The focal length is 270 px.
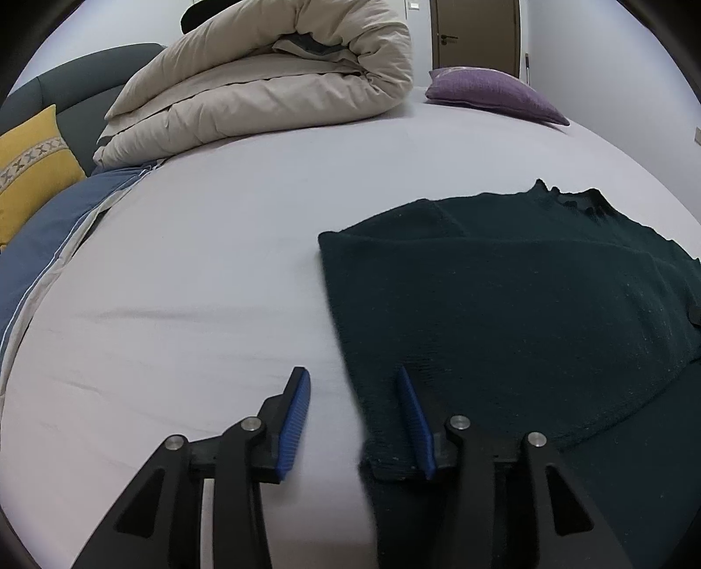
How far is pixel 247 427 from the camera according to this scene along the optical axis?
0.073m

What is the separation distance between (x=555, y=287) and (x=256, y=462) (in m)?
0.171

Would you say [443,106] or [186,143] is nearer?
[186,143]

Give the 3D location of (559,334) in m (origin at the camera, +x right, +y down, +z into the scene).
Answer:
(0.110, 0.017, 0.109)

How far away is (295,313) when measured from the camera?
0.147m

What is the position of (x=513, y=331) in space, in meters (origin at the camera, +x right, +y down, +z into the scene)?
(0.081, 0.015, 0.115)

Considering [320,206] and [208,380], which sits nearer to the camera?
[208,380]

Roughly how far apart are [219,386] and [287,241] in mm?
113

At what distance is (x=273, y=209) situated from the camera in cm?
22.3

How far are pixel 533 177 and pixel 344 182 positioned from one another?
0.234 m

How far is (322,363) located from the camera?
125 millimetres

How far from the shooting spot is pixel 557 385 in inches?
3.73

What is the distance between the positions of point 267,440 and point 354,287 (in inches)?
3.68

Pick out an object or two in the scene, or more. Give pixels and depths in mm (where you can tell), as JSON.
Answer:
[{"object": "rolled beige duvet", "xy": [272, 83], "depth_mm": 368}, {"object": "door", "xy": [475, 34]}, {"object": "purple cushion", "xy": [490, 94], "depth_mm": 483}, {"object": "yellow cushion", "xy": [31, 148]}, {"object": "dark green knitted sweater", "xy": [503, 298], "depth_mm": 126}]

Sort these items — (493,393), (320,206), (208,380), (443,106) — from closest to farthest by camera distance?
(493,393) → (208,380) → (320,206) → (443,106)

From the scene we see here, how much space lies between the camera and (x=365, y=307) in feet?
0.449

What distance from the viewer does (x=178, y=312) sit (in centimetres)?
15.5

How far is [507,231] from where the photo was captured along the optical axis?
0.162m
